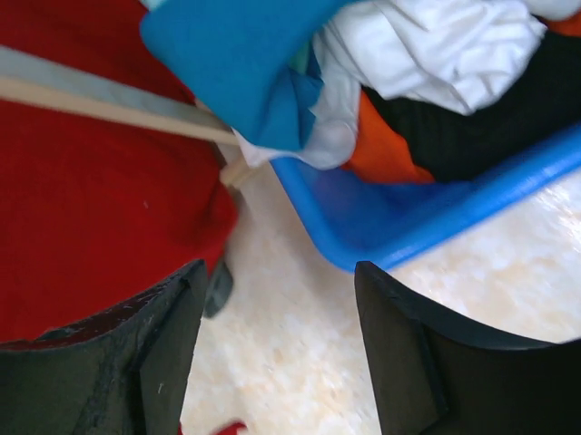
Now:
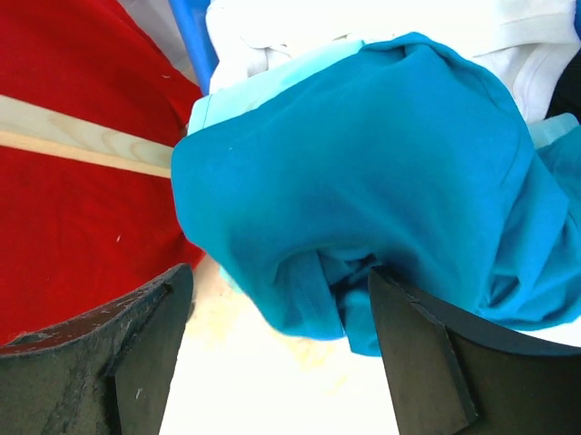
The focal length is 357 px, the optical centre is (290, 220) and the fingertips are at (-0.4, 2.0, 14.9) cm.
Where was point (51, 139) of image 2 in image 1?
[57, 89]
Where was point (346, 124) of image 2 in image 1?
out of view
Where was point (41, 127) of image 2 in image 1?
[45, 78]
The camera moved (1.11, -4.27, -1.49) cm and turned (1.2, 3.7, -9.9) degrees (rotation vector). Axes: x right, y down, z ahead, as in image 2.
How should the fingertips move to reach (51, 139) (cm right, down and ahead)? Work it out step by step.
Match in image 1: (57, 89)
Lens distortion: small
Corrected for the turn = (57, 89) rotated by (-1.2, -3.7, 9.9) degrees = (52, 51)
Disparity in y = 51 - 139 = -88 px
Pixels from centre = 51 - 220 = -169 px
Depth = (focal length * move down - pixels from centre * move ahead) / disparity = (357 * (-4.27) - (-169) * (-1.49)) / (-88) = (-1524.39 - 251.81) / (-88) = -1776.2 / (-88) = 20.2 cm
Right of the camera ≈ -13.8 cm
Down from the camera ≈ -4.7 cm
Offset = (right, down, depth) - fingertips = (-13.8, -4.7, 20.2) - (-0.4, 2.0, 14.9) = (-13.4, -6.7, 5.3) cm
Between the fingers? no
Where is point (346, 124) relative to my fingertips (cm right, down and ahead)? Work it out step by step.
Match in image 1: out of view, so can't triangulate
Depth by eye ≈ 16.0 cm
Right of the camera = (x - centre x) * depth / focal length = (346 - 290) * 16.0 / 357 = 2.5 cm
Down from the camera = (y - centre y) * depth / focal length = (124 - 220) * 16.0 / 357 = -4.3 cm
Offset = (right, down, depth) - fingertips = (2.5, -4.3, 16.0) - (-0.4, 2.0, 14.9) = (2.9, -6.3, 1.1) cm
Between the fingers? no
